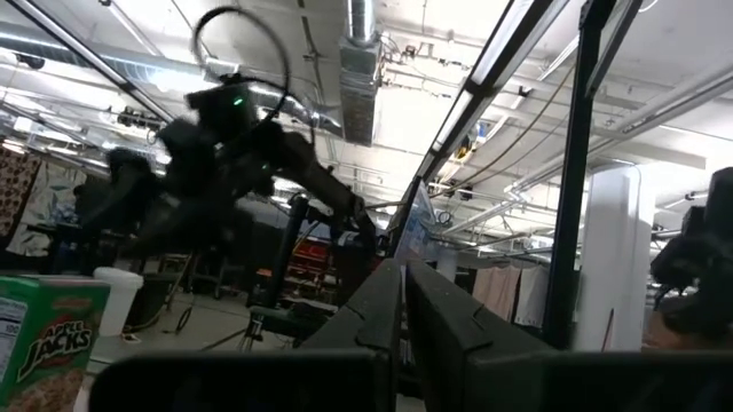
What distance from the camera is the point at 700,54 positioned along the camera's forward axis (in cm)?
255.3

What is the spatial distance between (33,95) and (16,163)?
0.969 metres

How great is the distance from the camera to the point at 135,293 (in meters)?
3.701

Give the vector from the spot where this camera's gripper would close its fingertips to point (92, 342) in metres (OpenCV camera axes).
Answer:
(-0.279, 0.110, 0.246)

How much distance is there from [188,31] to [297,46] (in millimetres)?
1070

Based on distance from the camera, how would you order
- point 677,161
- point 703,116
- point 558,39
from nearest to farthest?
point 558,39, point 703,116, point 677,161

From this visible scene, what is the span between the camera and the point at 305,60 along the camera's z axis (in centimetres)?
355.1

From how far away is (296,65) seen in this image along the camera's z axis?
365.6cm

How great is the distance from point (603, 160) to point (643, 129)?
3.080 feet

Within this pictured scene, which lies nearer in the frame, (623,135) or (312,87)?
(623,135)

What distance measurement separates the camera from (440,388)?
71 millimetres

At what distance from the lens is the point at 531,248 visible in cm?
537.8

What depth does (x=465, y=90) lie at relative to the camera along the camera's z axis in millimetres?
2529

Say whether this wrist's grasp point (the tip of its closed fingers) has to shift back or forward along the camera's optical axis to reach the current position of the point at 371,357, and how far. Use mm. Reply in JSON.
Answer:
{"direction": "back", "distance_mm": 74}

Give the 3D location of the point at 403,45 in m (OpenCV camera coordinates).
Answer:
(0.287, -1.391, 3.127)

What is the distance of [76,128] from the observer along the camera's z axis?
203.32 inches

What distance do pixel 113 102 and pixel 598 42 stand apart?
5738mm

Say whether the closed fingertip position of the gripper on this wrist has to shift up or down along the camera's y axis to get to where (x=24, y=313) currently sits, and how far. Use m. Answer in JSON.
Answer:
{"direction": "down", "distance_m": 0.062}

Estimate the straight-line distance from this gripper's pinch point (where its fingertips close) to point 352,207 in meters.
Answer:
0.530

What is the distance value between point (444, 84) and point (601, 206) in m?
2.243

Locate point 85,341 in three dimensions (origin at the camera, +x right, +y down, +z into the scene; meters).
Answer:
(-0.268, 0.125, 0.346)

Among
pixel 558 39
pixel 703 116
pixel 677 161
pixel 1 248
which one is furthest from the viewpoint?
pixel 1 248

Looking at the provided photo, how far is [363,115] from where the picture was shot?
12.217 feet

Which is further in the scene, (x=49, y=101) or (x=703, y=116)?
(x=49, y=101)

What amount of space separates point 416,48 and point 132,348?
3744mm

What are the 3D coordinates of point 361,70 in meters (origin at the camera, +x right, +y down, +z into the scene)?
(-0.070, -1.165, 3.099)

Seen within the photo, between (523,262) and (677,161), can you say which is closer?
(677,161)
